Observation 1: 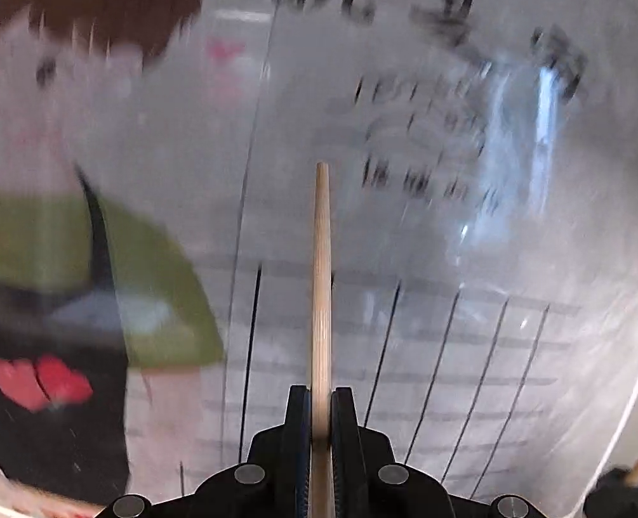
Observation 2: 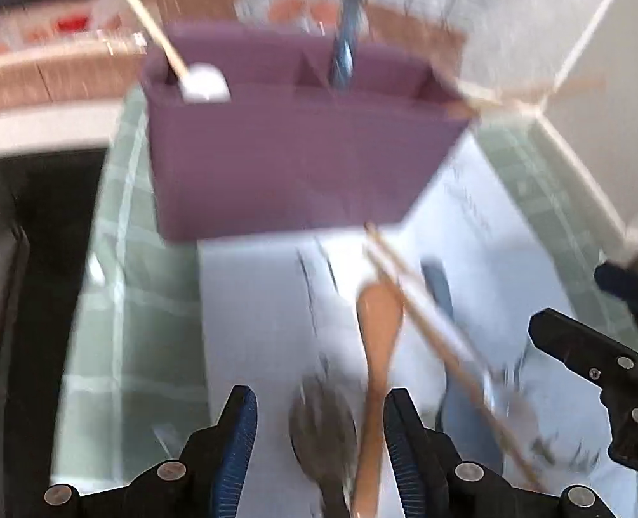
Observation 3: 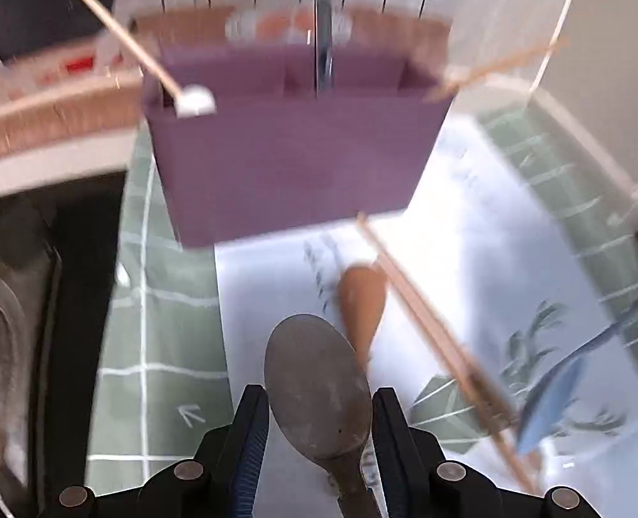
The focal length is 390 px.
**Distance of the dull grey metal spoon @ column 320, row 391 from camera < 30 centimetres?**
yes

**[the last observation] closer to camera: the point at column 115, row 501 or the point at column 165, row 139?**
the point at column 115, row 501

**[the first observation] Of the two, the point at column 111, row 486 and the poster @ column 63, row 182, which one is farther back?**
the point at column 111, row 486

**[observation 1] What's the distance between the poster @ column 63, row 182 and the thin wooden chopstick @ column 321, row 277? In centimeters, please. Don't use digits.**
sixteen centimetres

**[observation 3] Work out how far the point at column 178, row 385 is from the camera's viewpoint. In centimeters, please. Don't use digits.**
eighteen centimetres

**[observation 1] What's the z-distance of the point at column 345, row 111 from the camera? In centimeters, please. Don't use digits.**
twenty centimetres

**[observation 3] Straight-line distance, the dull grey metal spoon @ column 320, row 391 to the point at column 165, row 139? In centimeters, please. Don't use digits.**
fifteen centimetres

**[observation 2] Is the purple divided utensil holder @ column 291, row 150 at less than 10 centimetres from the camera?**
no

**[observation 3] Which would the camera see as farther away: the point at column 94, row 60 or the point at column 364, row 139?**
the point at column 94, row 60

